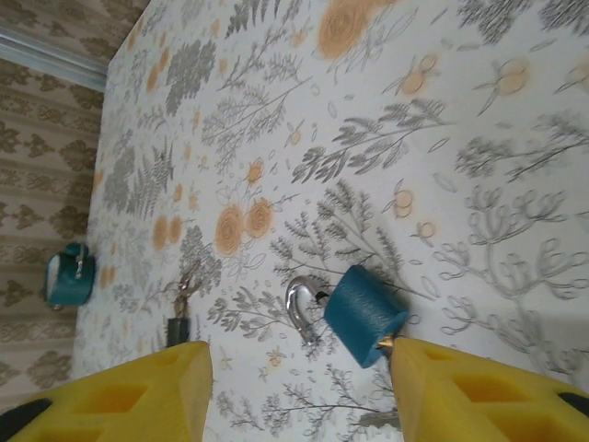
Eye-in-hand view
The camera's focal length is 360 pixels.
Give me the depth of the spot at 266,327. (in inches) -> ~9.6 in
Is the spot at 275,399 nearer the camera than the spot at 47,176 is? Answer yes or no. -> yes
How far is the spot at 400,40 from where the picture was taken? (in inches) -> ~7.6 in
